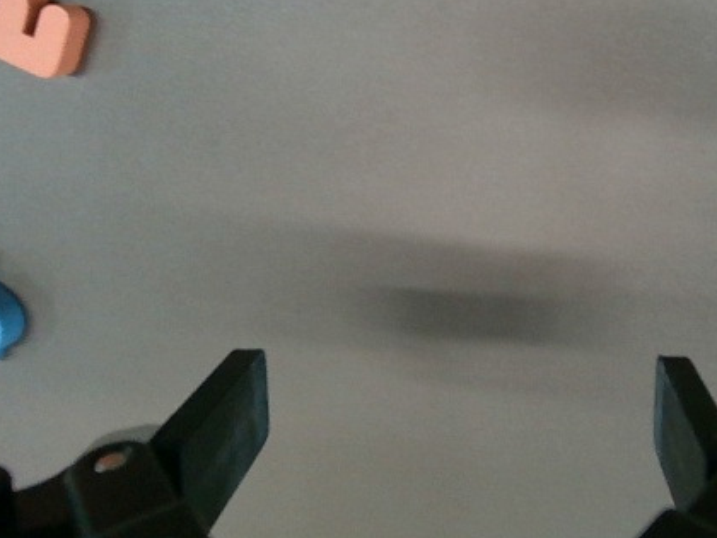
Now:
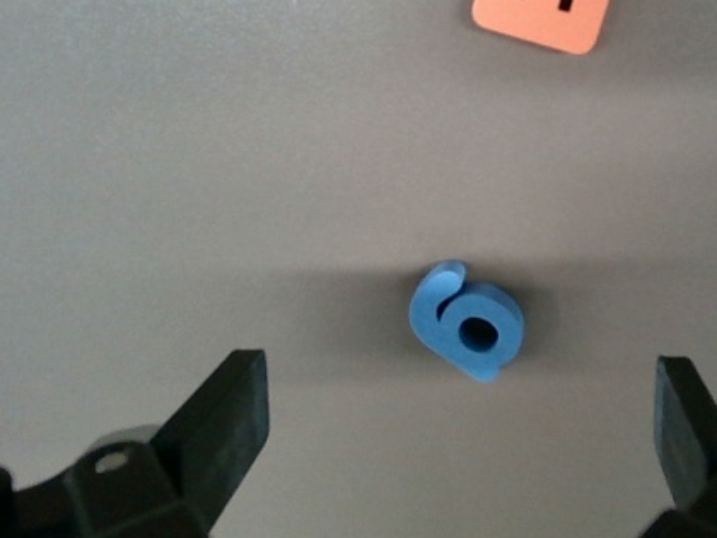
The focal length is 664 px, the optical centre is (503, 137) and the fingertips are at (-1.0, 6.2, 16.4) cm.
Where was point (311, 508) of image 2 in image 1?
out of view
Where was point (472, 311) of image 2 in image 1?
out of view
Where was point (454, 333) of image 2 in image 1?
out of view
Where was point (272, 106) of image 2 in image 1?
out of view
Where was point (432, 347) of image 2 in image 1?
out of view
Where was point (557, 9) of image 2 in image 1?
[22, 32]
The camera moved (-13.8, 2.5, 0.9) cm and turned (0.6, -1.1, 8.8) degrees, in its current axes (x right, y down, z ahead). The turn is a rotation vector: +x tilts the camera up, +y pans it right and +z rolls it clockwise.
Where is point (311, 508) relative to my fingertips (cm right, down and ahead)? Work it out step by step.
In image 1: out of view, so can't triangulate
Estimated depth ≈ 21.1 cm
Right of the camera = (x - centre x) · depth / focal length = (311 - 503) · 21.1 / 664 = -6.1 cm
Down from the camera = (y - centre y) · depth / focal length = (508 - 137) · 21.1 / 664 = 11.8 cm
From the fingertips = (right, down, depth) - fingertips = (-6.1, 11.8, 21.1) - (-1.0, 6.2, 16.4) = (-5.1, 5.6, 4.7) cm
Between the fingers? no
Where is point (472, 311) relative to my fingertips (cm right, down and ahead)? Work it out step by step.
In image 1: out of view, so can't triangulate
Estimated depth ≈ 18.3 cm
Right of the camera = (x - centre x) · depth / focal length = (472 - 503) · 18.3 / 664 = -0.9 cm
Down from the camera = (y - centre y) · depth / focal length = (311 - 137) · 18.3 / 664 = 4.8 cm
From the fingertips = (right, down, depth) - fingertips = (-0.9, 4.8, 18.3) - (-1.0, 6.2, 16.4) = (0.1, -1.4, 1.9) cm
Between the fingers? no
